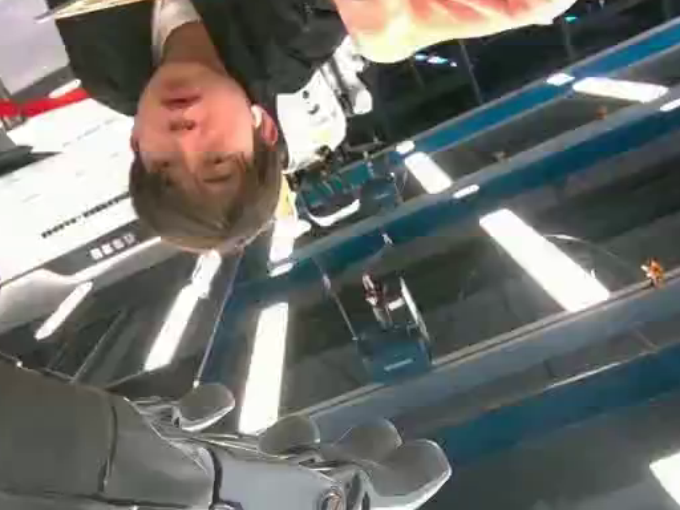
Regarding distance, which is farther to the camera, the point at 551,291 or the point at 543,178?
the point at 543,178

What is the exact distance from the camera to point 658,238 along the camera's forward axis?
3.439 metres

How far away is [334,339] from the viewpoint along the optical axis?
3.774 m

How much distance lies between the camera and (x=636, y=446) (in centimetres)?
226.6

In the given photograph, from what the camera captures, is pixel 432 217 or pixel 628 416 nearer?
pixel 628 416

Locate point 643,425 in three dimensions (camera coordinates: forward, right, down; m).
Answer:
(2.329, 1.200, 0.680)

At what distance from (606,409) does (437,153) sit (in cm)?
347.2

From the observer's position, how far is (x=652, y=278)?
2.548 metres

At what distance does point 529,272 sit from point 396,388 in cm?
98.2

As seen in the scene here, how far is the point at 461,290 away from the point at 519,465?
1465 mm

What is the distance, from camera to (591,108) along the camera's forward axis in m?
5.018

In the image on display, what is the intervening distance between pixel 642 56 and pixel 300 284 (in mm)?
3944

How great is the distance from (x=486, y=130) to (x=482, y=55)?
2.809 feet

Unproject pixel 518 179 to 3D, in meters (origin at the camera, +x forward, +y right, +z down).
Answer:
(4.128, 1.233, -0.519)

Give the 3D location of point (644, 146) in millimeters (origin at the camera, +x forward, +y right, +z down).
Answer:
(4102, 2071, -735)

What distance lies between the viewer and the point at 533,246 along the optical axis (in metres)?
3.299

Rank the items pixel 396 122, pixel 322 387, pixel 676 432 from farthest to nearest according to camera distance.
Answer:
pixel 396 122
pixel 322 387
pixel 676 432

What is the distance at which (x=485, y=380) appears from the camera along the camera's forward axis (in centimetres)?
266.2

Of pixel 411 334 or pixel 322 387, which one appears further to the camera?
pixel 322 387

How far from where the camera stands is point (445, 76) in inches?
231.70

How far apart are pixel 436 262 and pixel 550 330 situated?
145.2 cm

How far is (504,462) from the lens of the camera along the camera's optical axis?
7.907 ft

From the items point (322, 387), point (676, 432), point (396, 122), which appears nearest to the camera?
point (676, 432)
